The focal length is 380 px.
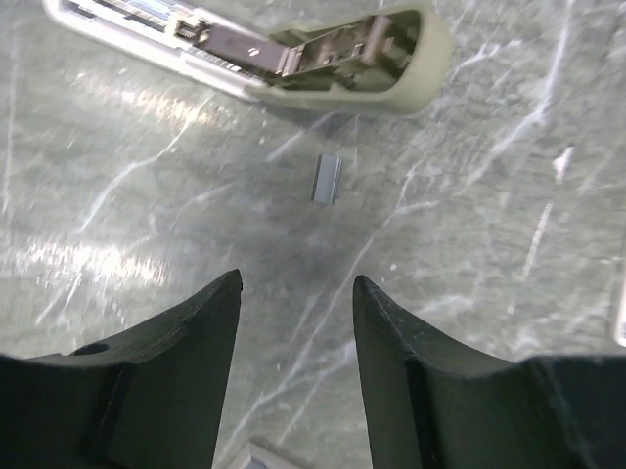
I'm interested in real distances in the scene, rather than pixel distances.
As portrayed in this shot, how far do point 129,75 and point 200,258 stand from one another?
0.323ft

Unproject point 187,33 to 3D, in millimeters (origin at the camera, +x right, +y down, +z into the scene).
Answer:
(-53, -87, 163)

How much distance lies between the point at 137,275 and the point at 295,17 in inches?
6.31

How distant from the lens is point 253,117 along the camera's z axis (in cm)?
20.3

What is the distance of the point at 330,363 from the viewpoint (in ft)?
0.810

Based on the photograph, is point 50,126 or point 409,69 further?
point 50,126

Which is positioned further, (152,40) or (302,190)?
(302,190)

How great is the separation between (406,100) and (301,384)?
0.638 ft

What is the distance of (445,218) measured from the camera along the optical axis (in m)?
0.244

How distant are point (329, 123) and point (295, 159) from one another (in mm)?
27

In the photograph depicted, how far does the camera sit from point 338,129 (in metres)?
0.215

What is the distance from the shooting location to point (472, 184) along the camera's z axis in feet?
0.797

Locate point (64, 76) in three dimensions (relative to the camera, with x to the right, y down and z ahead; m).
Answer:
(-0.117, -0.076, 0.179)

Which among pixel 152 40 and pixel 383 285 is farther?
pixel 383 285

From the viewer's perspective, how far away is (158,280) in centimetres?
21.0

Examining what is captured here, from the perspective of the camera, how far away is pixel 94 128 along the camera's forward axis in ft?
0.612

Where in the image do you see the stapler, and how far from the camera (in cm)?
(293, 49), 15.5 cm

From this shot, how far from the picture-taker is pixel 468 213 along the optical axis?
0.809 ft
